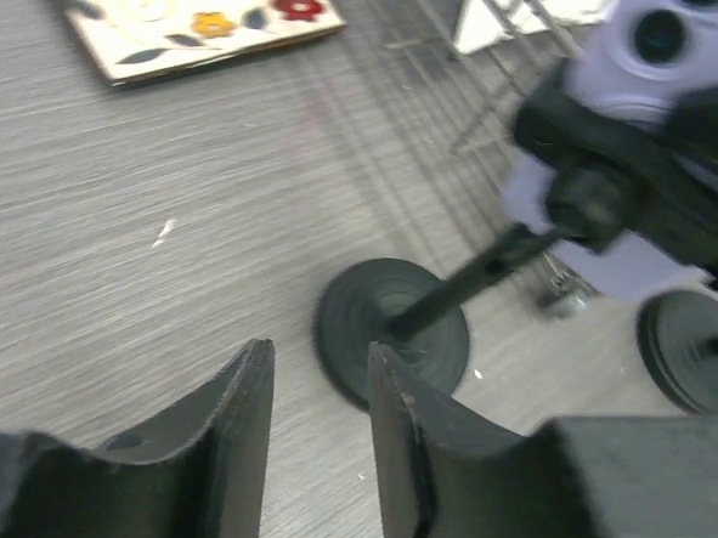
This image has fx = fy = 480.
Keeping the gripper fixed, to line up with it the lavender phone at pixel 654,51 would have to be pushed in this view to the left.
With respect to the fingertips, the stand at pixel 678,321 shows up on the right side of the frame.
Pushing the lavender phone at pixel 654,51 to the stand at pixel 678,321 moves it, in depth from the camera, farther
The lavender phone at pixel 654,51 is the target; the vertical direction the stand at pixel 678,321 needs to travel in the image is up.
